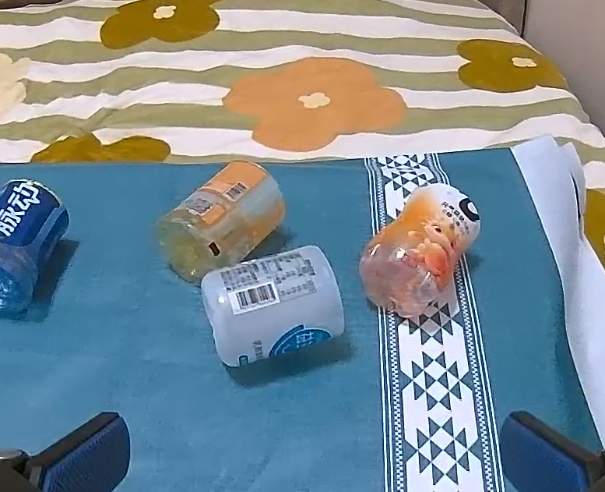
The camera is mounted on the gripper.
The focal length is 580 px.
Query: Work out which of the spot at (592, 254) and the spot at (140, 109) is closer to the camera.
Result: the spot at (592, 254)
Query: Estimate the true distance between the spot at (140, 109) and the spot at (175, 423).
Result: 70.6 cm
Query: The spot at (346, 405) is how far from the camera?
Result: 34.3 cm
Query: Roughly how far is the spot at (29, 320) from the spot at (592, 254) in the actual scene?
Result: 39.6 cm
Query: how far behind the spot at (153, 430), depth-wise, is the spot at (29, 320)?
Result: 5.8 cm
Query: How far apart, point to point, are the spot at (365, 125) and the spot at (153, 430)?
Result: 65.1 cm
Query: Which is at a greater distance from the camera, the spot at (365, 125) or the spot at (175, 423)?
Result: the spot at (365, 125)
